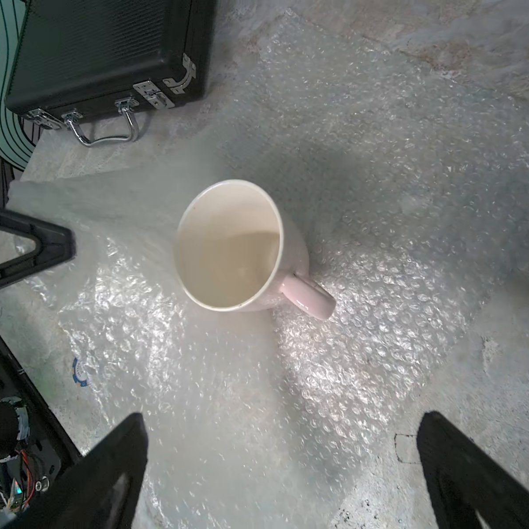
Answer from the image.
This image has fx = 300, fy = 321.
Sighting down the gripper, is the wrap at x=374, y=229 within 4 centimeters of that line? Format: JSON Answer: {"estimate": false}
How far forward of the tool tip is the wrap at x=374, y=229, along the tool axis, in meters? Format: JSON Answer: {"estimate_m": 0.184}
